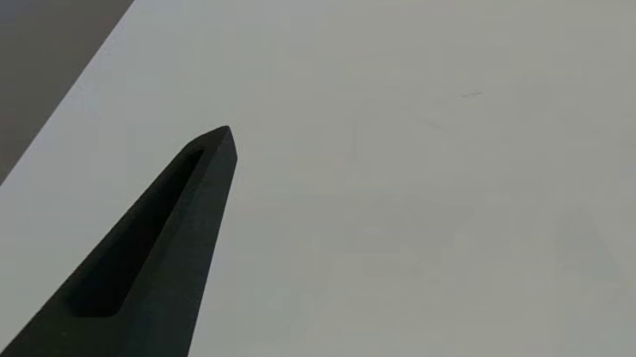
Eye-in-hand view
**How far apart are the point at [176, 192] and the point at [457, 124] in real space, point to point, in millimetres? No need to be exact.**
227 mm

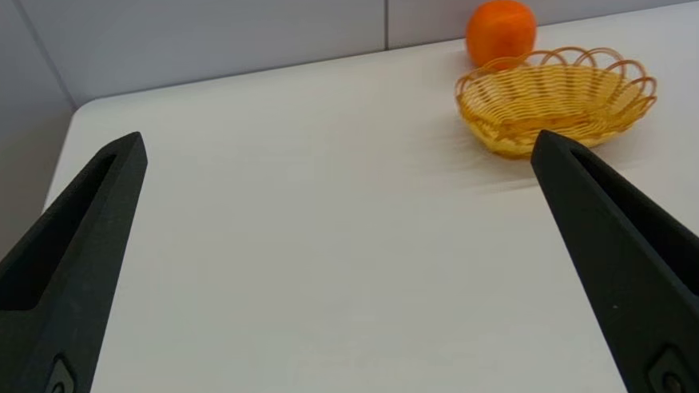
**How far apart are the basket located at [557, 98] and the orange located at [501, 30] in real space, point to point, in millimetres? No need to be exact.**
92 mm

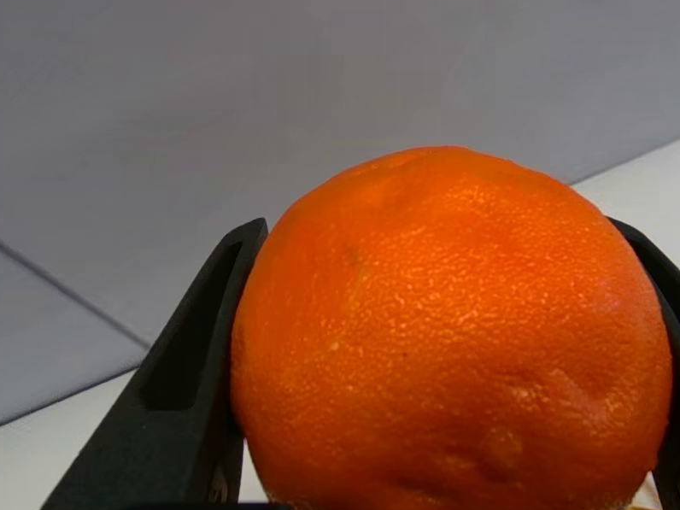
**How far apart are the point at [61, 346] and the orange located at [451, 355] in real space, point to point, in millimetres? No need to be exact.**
282 mm

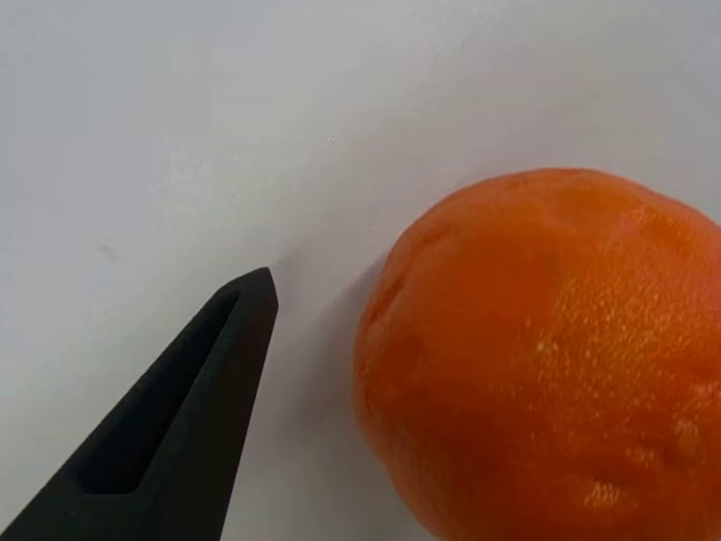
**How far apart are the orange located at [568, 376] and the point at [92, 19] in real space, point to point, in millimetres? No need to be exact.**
116 mm

